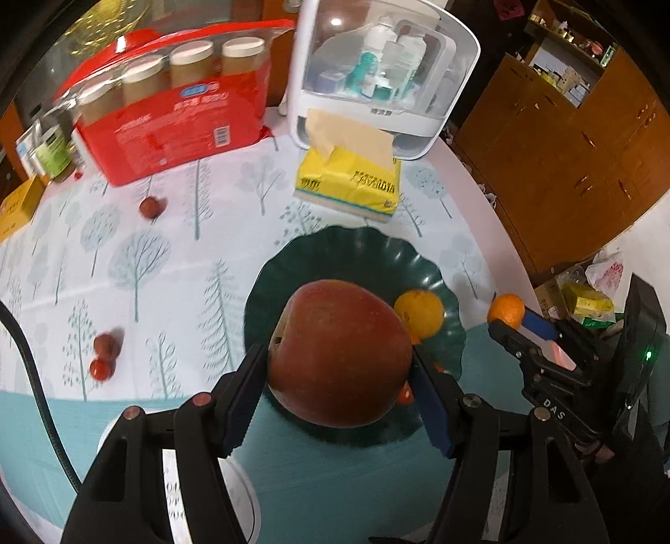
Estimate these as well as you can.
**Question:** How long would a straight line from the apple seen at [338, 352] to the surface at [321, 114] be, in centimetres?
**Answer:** It's about 32.2 cm.

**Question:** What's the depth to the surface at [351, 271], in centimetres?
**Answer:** Around 29.8 cm.

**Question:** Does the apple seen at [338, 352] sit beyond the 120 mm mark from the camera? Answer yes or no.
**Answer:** No.

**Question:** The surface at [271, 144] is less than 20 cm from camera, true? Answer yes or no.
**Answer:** No.

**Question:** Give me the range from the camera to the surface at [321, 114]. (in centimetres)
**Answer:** 28.9 cm.

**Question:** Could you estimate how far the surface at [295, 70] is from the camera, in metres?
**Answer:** 0.260 m or so.

